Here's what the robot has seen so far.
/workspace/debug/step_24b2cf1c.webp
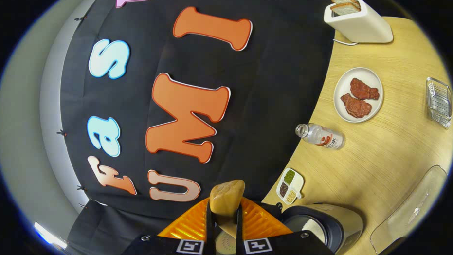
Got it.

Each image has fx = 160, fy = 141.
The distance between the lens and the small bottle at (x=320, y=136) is 39 centimeters.
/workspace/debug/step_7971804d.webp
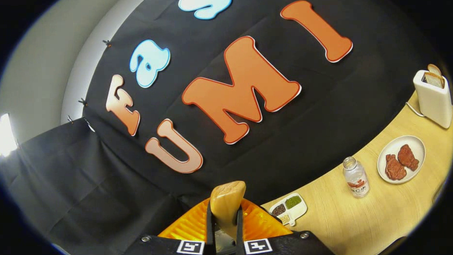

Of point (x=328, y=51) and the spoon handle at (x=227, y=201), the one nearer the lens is the spoon handle at (x=227, y=201).
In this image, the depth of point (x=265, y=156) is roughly 62 centimeters.
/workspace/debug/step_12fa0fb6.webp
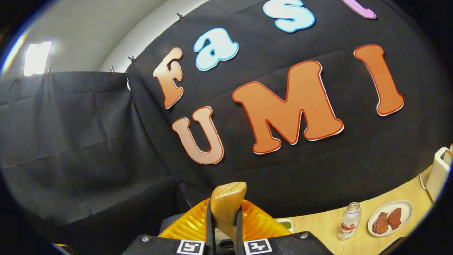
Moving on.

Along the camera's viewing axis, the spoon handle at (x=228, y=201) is 11 centimeters out.
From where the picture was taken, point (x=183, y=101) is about 76 centimeters away.
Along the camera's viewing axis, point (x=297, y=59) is 49 centimeters out.
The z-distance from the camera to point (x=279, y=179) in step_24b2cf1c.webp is 74 centimeters.
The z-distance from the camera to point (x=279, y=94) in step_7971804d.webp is 51 centimeters.
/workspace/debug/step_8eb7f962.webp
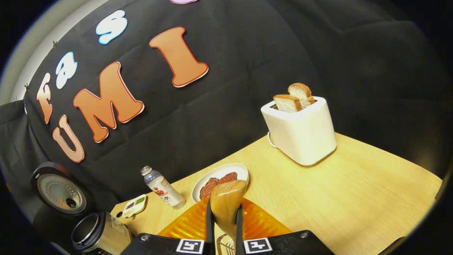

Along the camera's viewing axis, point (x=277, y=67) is 64 centimeters out.
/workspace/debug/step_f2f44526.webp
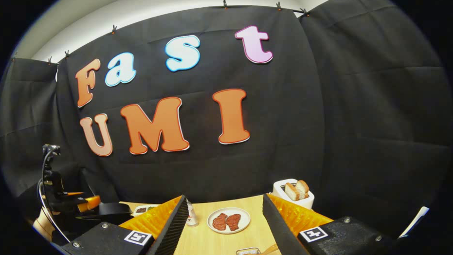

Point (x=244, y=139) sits 82 centimeters from the camera.
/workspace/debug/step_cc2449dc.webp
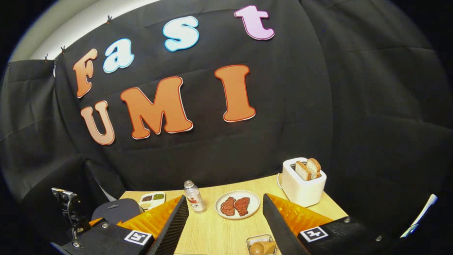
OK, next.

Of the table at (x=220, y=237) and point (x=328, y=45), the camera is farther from point (x=328, y=45).
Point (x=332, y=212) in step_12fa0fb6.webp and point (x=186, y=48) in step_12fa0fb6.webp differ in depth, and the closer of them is point (x=332, y=212) in step_12fa0fb6.webp.
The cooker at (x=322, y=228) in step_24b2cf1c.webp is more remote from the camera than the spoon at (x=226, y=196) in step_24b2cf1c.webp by 12 centimeters.
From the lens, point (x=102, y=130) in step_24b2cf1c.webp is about 59 centimeters away.
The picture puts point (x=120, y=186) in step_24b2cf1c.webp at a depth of 72 centimeters.
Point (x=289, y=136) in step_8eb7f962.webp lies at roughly 36 centimeters from the camera.
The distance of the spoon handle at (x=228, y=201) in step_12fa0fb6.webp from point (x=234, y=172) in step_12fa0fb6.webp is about 62 centimeters.
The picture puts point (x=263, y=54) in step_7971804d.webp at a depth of 47 centimeters.
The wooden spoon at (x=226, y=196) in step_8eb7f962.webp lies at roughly 11 centimeters from the camera.
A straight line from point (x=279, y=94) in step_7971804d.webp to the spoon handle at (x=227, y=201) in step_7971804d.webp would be 49 centimeters long.
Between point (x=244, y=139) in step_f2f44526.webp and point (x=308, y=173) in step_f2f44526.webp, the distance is 53 centimeters.
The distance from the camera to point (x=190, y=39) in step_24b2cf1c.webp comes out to 49 centimeters.
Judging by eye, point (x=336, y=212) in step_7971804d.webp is 35 centimeters from the camera.
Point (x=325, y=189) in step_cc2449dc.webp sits 86 centimeters from the camera.
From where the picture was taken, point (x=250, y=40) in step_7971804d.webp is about 46 centimeters away.
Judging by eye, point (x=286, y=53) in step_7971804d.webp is 45 centimeters from the camera.
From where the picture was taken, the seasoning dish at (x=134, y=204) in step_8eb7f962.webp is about 56 centimeters away.
